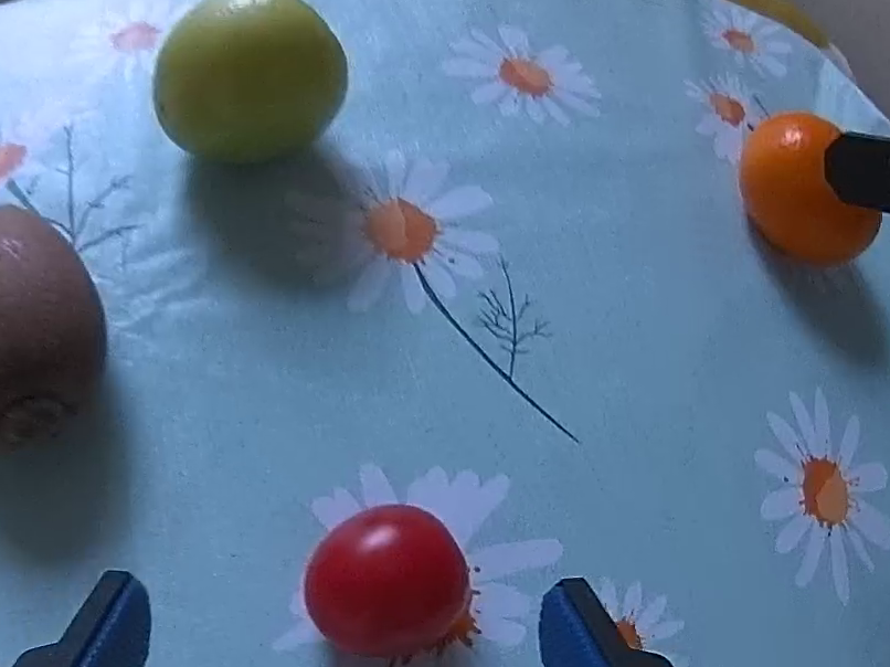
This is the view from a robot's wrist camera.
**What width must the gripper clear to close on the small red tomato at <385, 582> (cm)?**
Best guess: 3.3cm.

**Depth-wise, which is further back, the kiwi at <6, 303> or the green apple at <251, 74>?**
The green apple sits farther back.

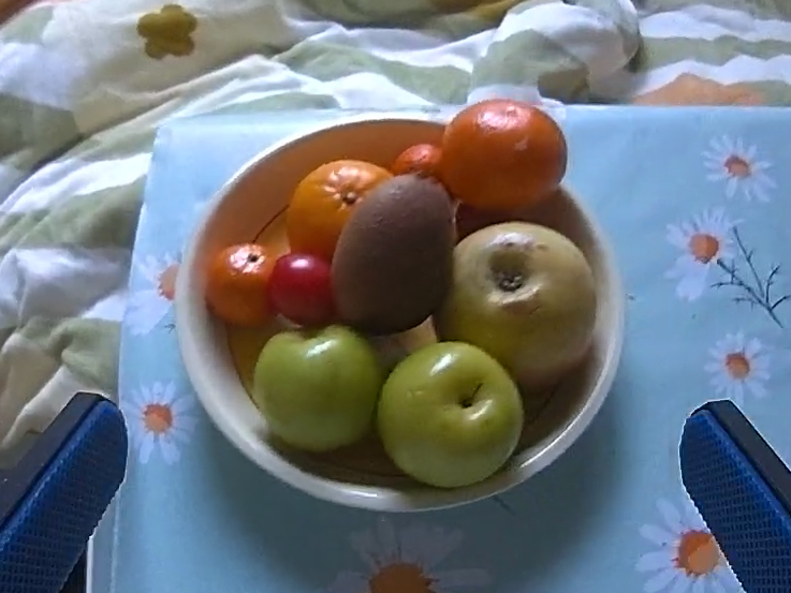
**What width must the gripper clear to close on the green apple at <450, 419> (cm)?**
Best guess: 5.2cm.

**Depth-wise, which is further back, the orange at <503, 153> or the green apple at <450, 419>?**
The orange sits farther back.

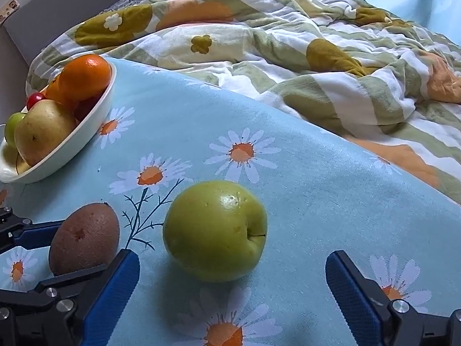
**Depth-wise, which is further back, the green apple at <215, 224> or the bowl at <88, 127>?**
The bowl sits farther back.

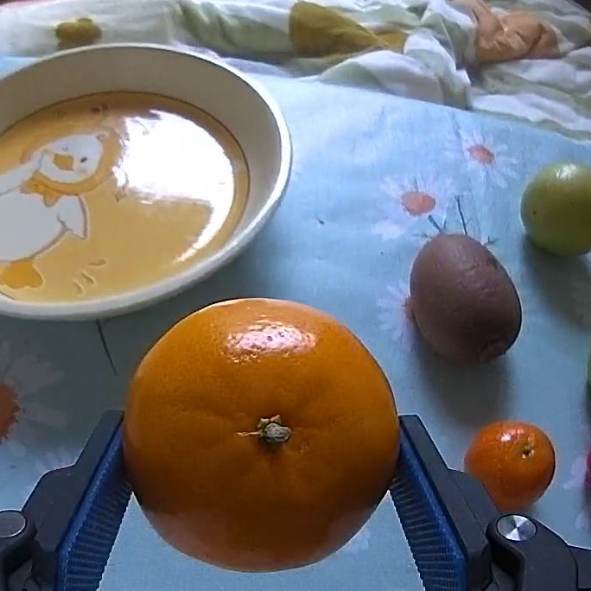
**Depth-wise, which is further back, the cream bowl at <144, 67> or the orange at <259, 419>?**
The cream bowl sits farther back.

